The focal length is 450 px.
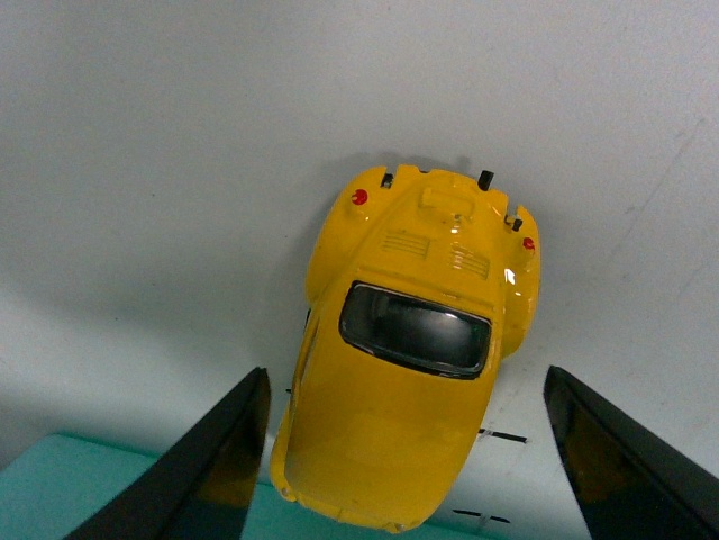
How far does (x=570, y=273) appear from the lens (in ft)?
0.34

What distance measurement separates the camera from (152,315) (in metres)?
0.13

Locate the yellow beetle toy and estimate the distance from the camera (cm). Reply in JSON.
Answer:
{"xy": [410, 360], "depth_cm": 7.9}

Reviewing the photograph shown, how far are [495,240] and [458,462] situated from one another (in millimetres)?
43

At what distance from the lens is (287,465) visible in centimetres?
9.8

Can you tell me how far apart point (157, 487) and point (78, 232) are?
0.09 meters

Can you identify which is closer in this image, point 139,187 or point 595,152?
point 595,152

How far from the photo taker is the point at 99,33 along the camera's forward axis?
0.308 ft

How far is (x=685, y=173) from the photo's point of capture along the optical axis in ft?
0.29

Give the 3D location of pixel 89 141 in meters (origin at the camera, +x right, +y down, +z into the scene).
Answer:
(-0.065, -0.032, 0.107)

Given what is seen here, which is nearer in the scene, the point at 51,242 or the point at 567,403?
the point at 567,403

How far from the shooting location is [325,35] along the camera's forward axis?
0.09 m

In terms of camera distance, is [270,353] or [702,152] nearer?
[702,152]

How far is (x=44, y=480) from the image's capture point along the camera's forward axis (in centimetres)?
15.1

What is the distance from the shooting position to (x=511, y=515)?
0.15 meters

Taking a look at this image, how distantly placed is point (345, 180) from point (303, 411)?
0.05 metres

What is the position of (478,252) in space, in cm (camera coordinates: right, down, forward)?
(2.2, -0.4, 8.2)

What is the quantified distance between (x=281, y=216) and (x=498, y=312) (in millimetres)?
56
